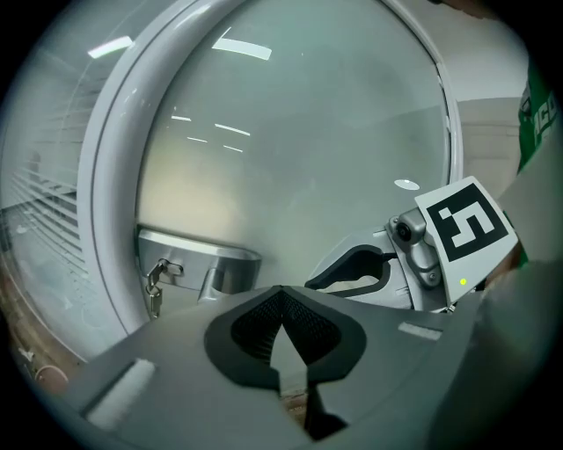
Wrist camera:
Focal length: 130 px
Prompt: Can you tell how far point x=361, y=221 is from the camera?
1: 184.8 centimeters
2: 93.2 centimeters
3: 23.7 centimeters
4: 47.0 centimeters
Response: 3

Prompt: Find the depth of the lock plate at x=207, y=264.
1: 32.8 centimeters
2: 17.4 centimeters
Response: 2

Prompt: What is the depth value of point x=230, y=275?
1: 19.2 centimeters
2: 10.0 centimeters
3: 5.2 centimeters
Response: 1

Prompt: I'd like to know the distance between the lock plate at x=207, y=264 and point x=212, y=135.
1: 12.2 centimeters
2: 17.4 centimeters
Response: 2

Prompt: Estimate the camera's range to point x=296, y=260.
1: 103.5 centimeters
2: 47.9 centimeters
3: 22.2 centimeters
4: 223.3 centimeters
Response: 3

